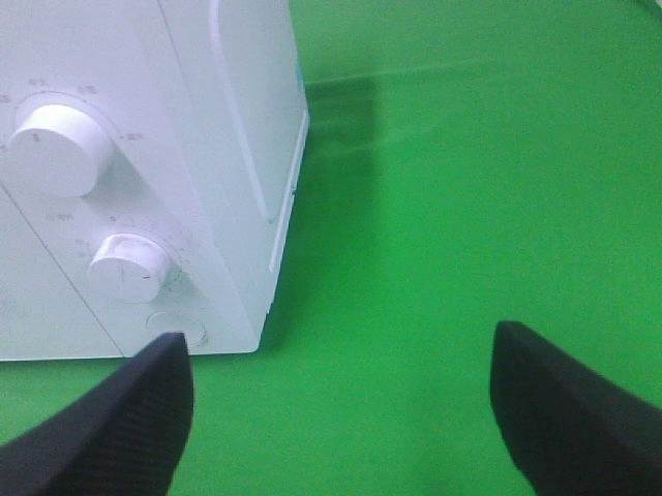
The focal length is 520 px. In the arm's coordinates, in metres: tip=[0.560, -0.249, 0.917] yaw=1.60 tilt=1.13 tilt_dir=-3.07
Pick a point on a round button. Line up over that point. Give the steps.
Round button: pixel (60, 150)
Spot straight below the gripper: below the picture
Gap right in the picture ≈ -0.113 m
Gap up in the picture ≈ 0.114 m
Picture right, in the arm's axes = (cos(yaw), sin(yaw)) = (cos(1.60), sin(1.60)) = (-0.029, 1.000)
Picture up, in the arm's axes = (-sin(yaw), cos(yaw)) = (-1.000, -0.029)
Move = gap right · picture right + gap up · picture up = -0.113 · (-0.029, 1.000) + 0.114 · (-1.000, -0.029) = (-0.111, -0.116) m
New position = tip + move = (0.560, -0.249) + (-0.111, -0.116) = (0.449, -0.365) m
Length of the move = √((-0.111)² + (-0.116)²) = 0.161 m
Lined up before the move (within 0.02 m)? 0.161 ≥ 0.02, so no
